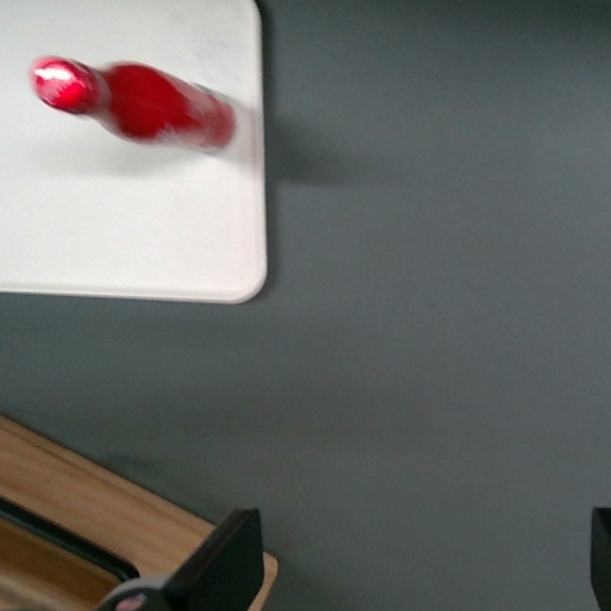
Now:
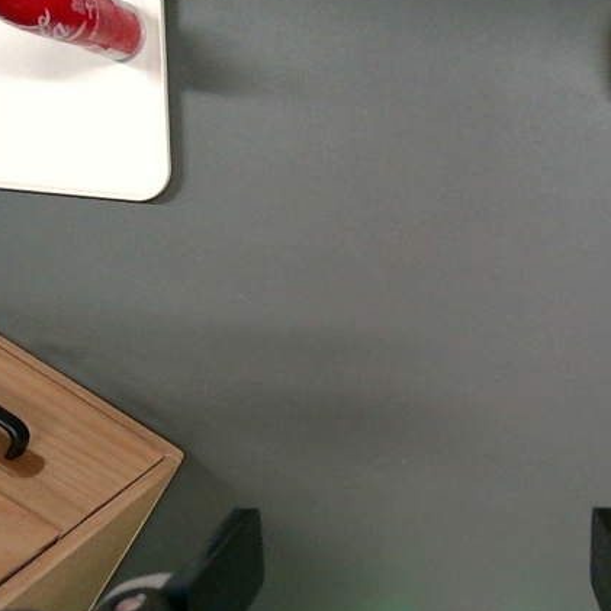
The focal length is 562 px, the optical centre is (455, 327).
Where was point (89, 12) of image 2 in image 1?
[198, 115]
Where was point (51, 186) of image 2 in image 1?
[129, 289]
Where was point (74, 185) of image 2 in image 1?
[156, 286]
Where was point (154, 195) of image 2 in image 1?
[247, 294]
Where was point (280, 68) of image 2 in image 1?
[387, 157]
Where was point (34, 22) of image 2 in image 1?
[152, 136]
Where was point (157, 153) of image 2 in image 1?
[252, 250]
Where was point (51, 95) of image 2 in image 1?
[131, 192]
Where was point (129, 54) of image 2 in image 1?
[222, 146]
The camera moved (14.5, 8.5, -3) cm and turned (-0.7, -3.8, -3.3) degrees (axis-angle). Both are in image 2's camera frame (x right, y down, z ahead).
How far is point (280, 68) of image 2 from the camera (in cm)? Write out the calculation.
In image 1: (387, 157)
Lens distortion: small
Without the rotation = (387, 157) rotated by (0.7, 3.8, 3.3) degrees = (434, 148)
Parallax in x = 434 - 280 = 154 px
Pixels from centre = 434 - 455 = -21 px
Depth = (focal length * move right - pixels from centre * move ahead) / parallax = (562 * 14.5 - (-21) * (-3)) / 154 = (8149 - 63) / 154 = 8086 / 154 = 52.5 cm
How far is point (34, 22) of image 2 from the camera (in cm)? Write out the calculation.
In image 1: (152, 136)
Lens distortion: small
Without the rotation = (152, 136) rotated by (0.7, 3.8, 3.3) degrees = (209, 119)
Parallax in x = 209 - 34 = 175 px
Pixels from centre = 209 - 455 = -246 px
Depth = (focal length * move right - pixels from centre * move ahead) / parallax = (562 * 14.5 - (-246) * (-3)) / 175 = (8149 - 738) / 175 = 7411 / 175 = 42.3 cm
